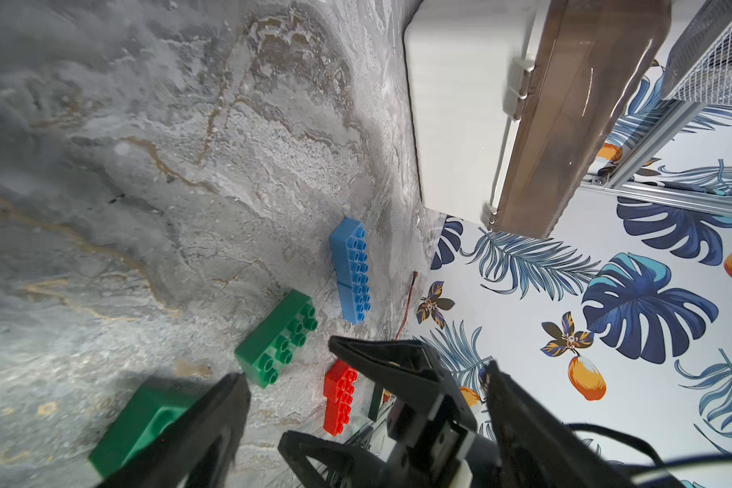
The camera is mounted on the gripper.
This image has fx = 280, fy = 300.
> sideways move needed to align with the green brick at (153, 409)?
Around 10.6 cm left.
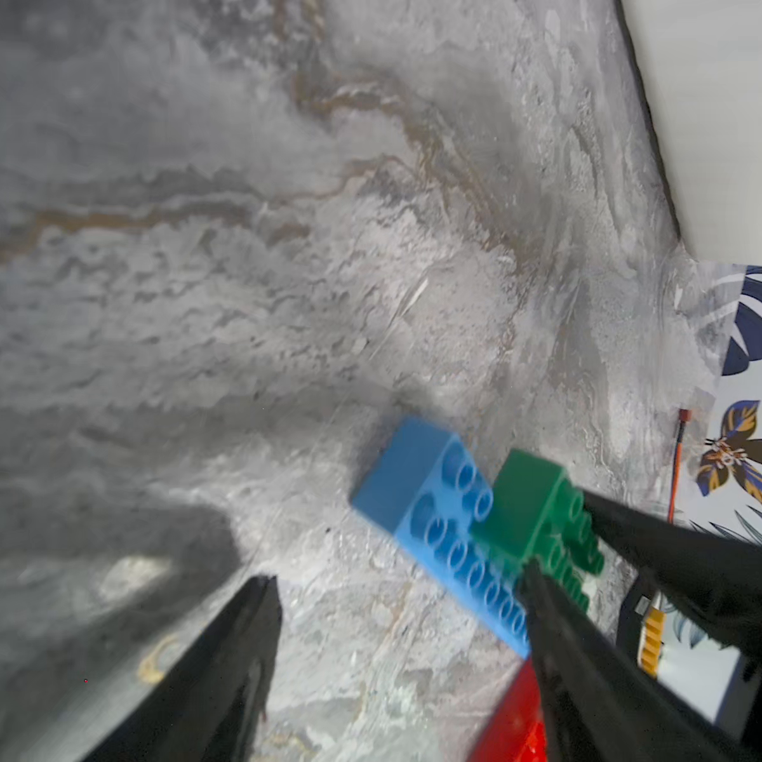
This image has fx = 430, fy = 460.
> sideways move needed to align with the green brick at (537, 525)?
Around 4.1 cm right.
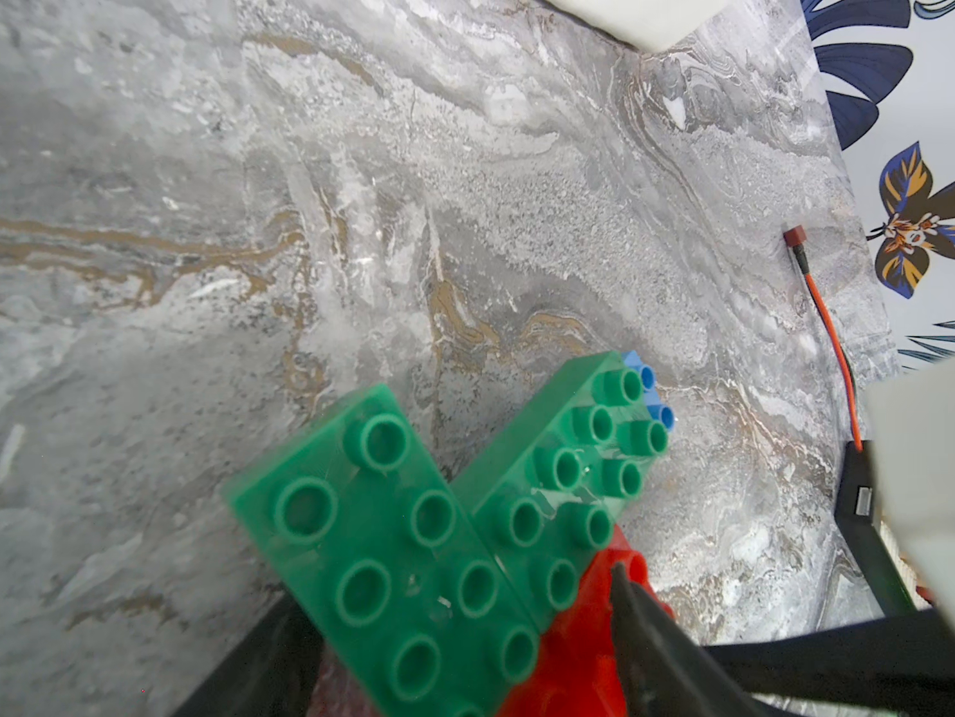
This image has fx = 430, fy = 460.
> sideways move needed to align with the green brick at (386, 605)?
Around 1.3 cm left.
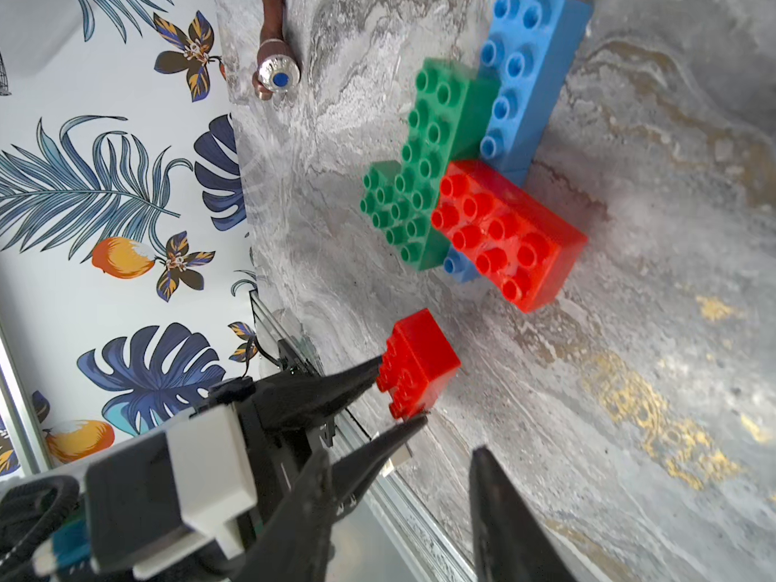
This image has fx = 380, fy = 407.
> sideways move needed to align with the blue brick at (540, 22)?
Around 4.8 cm right.
